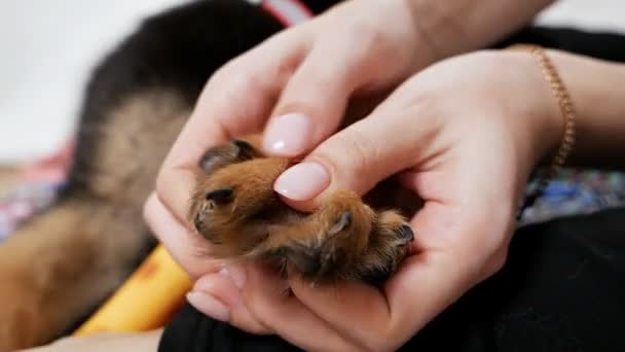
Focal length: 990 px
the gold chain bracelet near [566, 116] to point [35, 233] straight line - 22 cm
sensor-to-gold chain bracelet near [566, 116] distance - 31 cm
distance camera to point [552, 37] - 40 cm
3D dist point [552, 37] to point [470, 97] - 14 cm
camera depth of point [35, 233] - 40 cm
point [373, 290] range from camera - 25 cm
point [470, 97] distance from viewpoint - 28 cm
